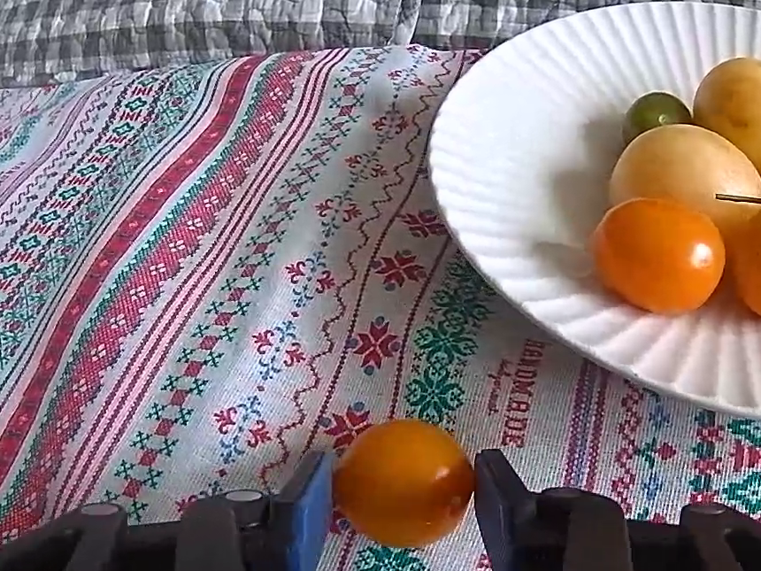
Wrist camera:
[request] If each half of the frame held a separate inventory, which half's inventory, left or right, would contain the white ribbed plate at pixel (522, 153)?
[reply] right
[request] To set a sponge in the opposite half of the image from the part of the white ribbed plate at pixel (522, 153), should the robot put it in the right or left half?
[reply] left
